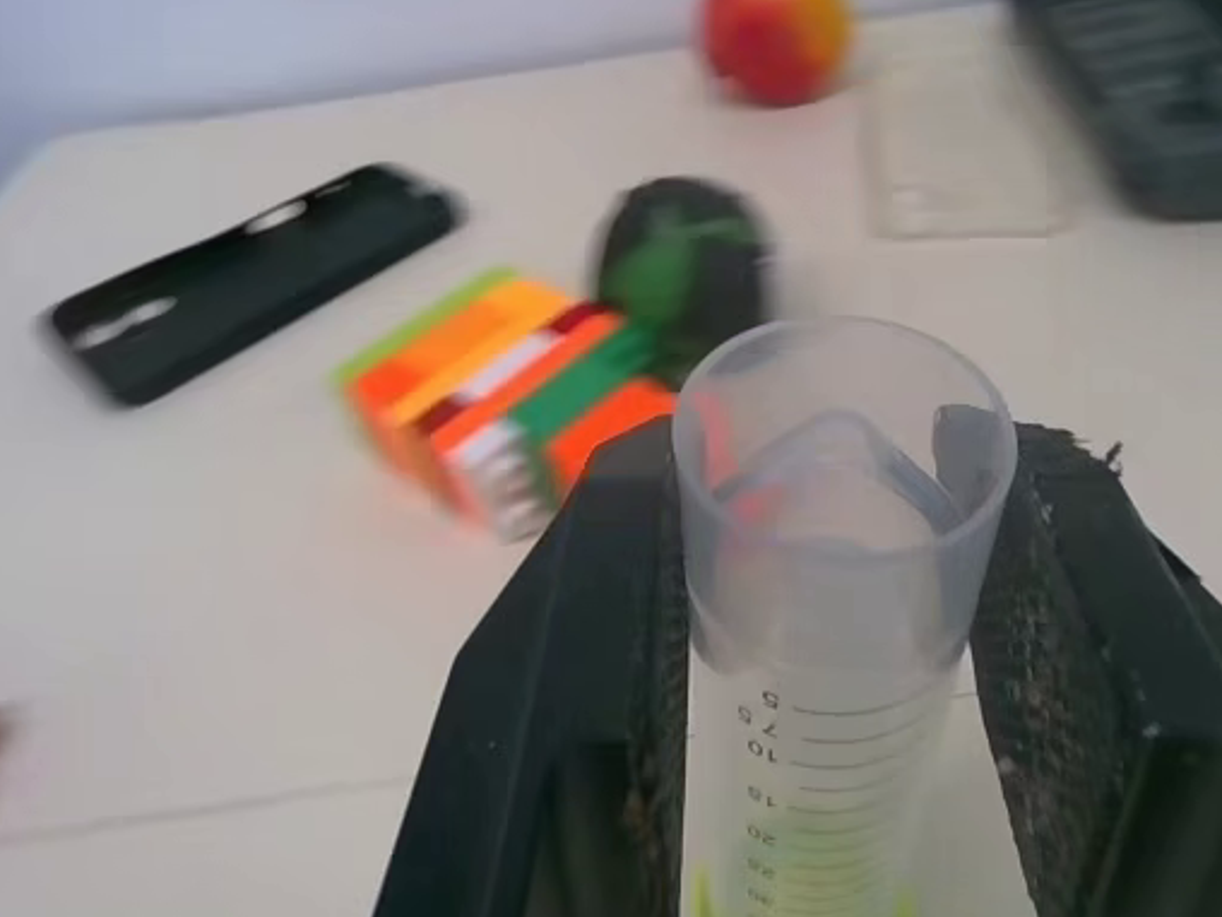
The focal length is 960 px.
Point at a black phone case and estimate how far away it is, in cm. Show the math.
Location: (169, 318)
Edge pixels: (78, 365), (431, 188)
Span in the image = sqrt((431 - 78)^2 + (365 - 188)^2) = 395 px
Real span ≈ 15.3 cm
Depth = focal length * real span / span in the image = 960 * 15.3 / 395 = 37.2 cm
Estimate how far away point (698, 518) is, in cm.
7.7
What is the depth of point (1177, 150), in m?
0.331
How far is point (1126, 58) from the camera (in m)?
0.402
